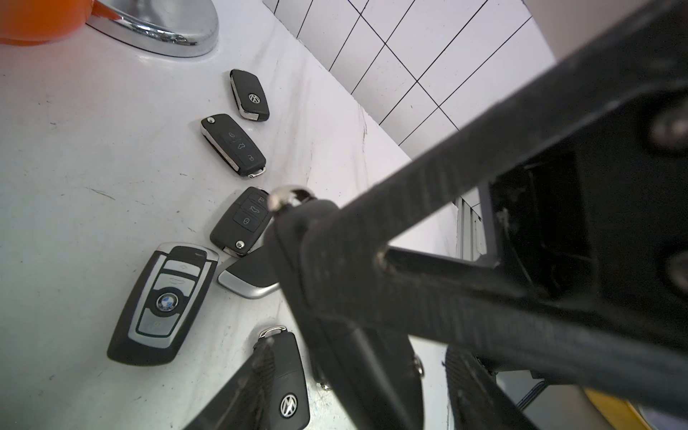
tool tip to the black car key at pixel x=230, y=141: 8.7 inches
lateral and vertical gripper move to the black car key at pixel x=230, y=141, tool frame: left 4.8 inches / up 1.7 inches
